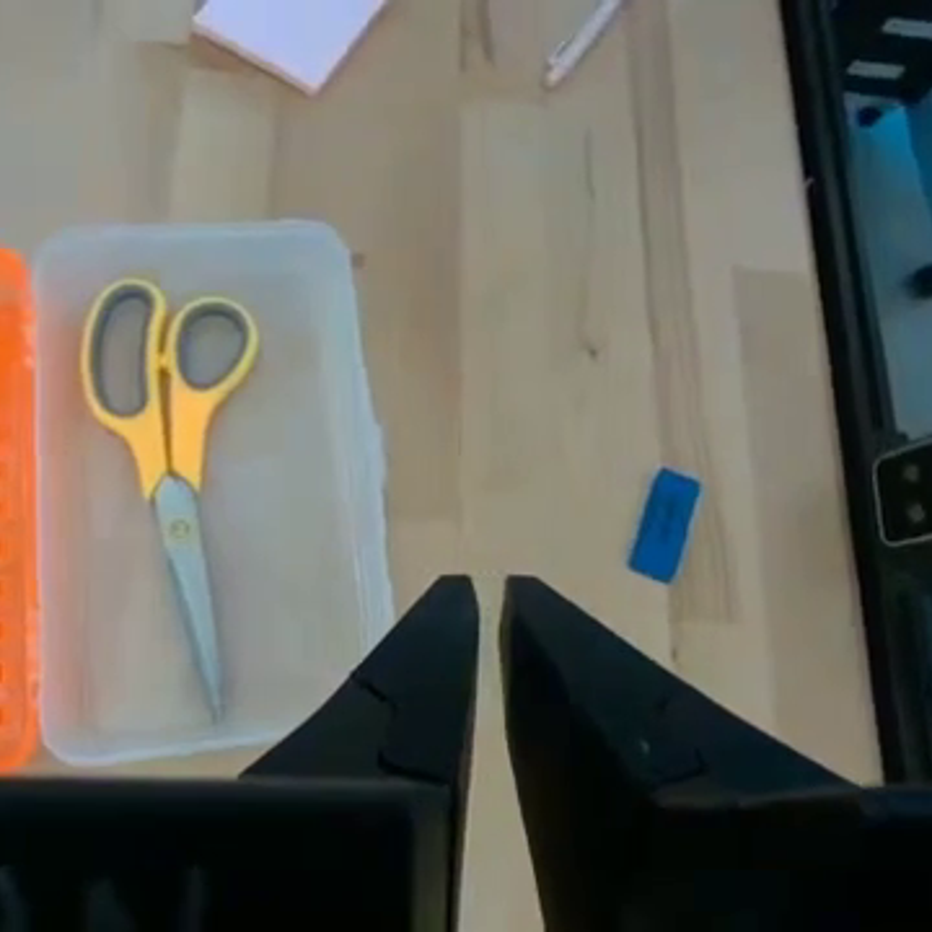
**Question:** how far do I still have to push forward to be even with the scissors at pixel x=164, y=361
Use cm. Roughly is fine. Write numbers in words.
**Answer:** twenty-six centimetres

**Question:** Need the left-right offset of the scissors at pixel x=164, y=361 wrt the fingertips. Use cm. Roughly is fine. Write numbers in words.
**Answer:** left by twelve centimetres

